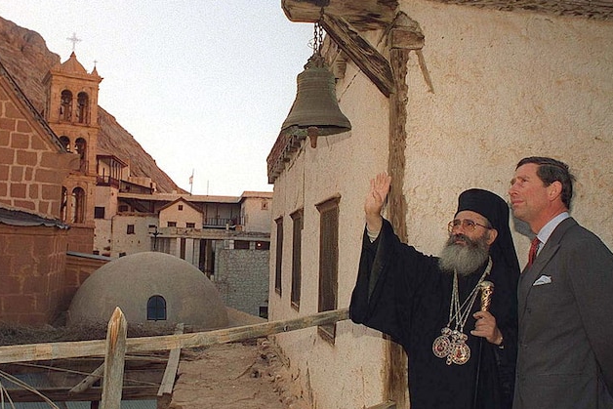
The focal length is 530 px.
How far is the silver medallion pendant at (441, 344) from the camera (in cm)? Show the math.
Edges: (444, 327), (442, 358)
Actual size ~ 17.3 cm
Apparent size = sqrt((444 - 442)**2 + (358 - 327)**2) = 31 px
Depth = focal length * actual size / apparent size = 530 * 17.3 / 31 = 295.8 cm
